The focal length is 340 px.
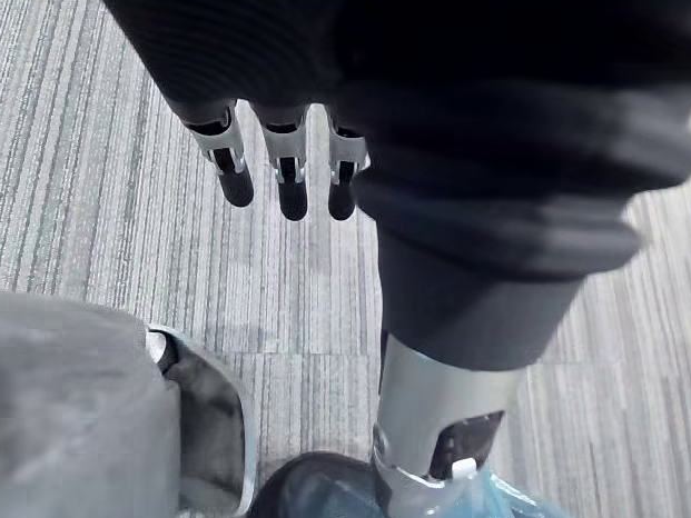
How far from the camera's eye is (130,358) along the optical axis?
188 millimetres

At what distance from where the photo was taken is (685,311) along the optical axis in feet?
2.457

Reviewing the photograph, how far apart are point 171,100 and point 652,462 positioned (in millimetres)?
903

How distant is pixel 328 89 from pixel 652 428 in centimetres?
88.3

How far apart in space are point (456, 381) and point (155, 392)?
194 millimetres

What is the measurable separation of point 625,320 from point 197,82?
84.2 cm

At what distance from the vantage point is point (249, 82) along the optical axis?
78 mm

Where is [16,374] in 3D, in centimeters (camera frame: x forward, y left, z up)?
(15.1, 14.6, -5.1)

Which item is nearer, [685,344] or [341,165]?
[341,165]

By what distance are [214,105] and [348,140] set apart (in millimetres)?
58

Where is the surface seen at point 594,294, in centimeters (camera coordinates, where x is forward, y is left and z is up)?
(63.4, -48.2, -6.8)

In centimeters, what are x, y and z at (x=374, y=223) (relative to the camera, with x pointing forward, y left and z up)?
(50.4, -4.4, 5.2)

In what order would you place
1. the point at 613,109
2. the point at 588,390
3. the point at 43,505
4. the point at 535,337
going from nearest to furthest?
the point at 613,109 → the point at 535,337 → the point at 43,505 → the point at 588,390

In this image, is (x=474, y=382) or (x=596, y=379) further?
(x=596, y=379)

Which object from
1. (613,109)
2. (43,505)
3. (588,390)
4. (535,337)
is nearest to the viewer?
(613,109)

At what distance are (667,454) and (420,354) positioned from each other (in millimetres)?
893

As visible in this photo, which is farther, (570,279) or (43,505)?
(43,505)

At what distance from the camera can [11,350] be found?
135 mm

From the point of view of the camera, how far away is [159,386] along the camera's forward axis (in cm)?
21.0

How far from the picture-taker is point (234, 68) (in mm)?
75

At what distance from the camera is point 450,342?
64mm

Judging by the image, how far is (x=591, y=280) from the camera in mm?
637

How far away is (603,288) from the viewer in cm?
64.8
